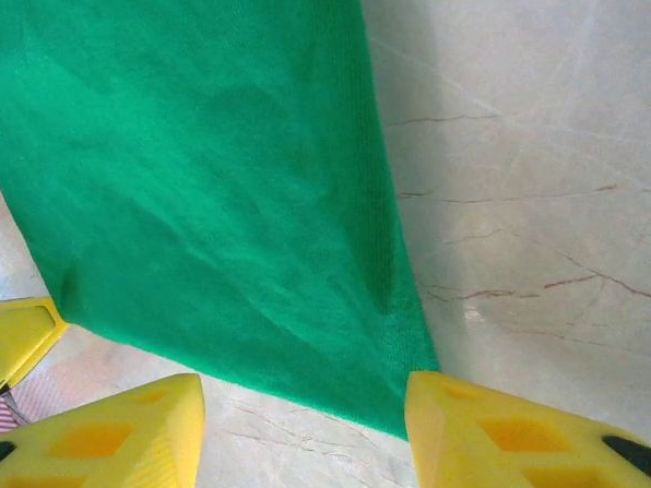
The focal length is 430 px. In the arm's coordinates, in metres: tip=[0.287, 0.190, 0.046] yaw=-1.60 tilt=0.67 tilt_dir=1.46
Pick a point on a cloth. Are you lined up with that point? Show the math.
Cloth: at (389, 384)
Going straight down, the gripper lands at: (375, 326)
Offset right in the picture ≈ 0.006 m
Offset up in the picture ≈ -0.018 m
Picture right, in the arm's axes = (cos(yaw), sin(yaw)) = (cos(-1.60), sin(-1.60)) = (-0.029, -1.000)
Picture up, in the arm's axes = (-sin(yaw), cos(yaw)) = (1.000, -0.029)
Move = offset right * picture right + offset up * picture up = 0.006 * (-0.029, -1.000) + (-0.018) * (1.000, -0.029) = (-0.018, -0.005) m
New position = tip + move = (0.287, 0.190) + (-0.018, -0.005) = (0.269, 0.185) m
Length of the move = sqrt((-0.018)^2 + (-0.005)^2) = 0.019 m
Lined up (within 0.02 m)? 0.019 < 0.02, so yes
